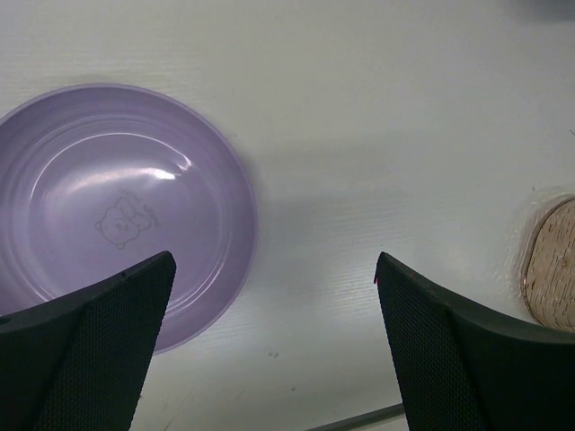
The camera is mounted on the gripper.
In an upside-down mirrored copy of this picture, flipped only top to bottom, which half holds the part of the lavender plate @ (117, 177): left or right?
left
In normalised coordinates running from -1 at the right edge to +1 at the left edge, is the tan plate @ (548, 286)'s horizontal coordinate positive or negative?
negative
